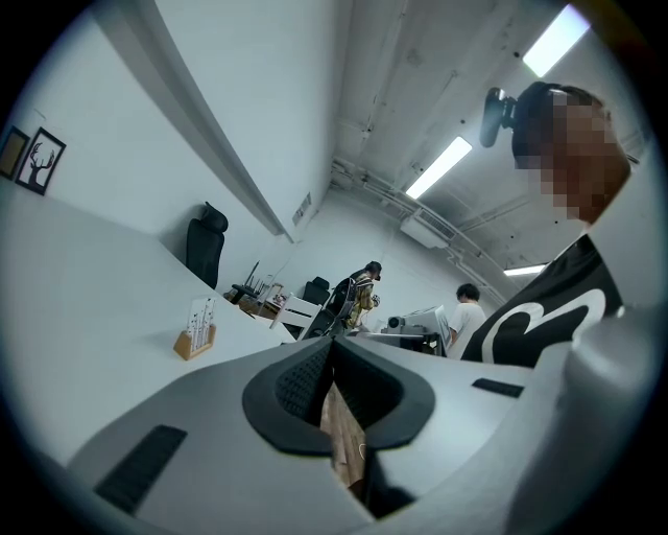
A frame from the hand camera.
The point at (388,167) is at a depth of 2.17m.
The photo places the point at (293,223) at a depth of 2.28m.
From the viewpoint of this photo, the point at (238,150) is 0.74m away.
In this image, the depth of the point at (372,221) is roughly 3.05m.
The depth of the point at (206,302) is 0.28m.
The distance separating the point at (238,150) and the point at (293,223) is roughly 1.54m.
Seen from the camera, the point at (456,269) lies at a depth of 3.11m.
